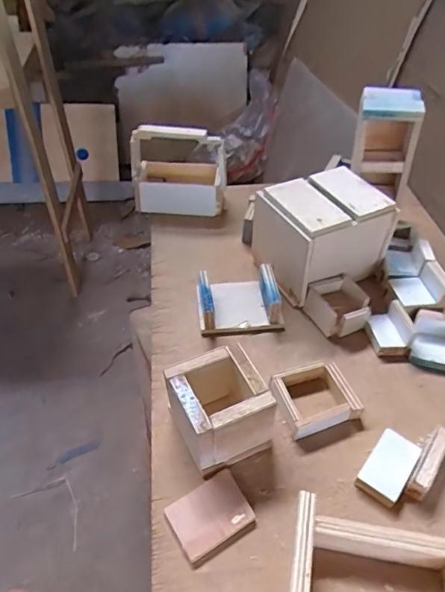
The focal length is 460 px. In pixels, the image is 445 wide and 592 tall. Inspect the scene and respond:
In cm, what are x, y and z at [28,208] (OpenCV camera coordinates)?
(-93.3, -42.2, 223.2)

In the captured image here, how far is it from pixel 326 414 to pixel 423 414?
0.128 metres

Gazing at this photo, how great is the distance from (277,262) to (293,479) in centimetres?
31.7

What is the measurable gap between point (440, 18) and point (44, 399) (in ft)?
5.101

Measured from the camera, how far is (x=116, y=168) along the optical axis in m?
2.481

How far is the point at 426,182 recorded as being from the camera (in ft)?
3.774

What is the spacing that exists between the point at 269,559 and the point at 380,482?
14.1 centimetres

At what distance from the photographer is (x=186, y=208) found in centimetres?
86.0

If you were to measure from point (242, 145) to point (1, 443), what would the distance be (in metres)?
1.634

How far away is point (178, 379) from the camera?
50.0 cm

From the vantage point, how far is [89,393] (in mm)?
1486

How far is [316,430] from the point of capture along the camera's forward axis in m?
0.552

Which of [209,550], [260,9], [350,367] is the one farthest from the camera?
[260,9]

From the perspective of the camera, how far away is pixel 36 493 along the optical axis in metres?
1.252

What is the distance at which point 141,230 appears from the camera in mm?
2115

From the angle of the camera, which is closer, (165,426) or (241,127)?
(165,426)

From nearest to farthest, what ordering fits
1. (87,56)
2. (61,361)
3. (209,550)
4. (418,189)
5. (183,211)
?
(209,550) → (183,211) → (418,189) → (61,361) → (87,56)

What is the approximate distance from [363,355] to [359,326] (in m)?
0.042

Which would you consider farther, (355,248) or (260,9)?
(260,9)

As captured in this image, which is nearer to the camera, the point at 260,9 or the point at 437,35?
the point at 437,35

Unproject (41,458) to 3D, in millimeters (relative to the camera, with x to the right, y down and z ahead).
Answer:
(-519, 467, 1328)

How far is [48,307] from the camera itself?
1.831 meters

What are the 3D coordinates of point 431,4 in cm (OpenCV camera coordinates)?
(52.8, -73.9, 117.3)
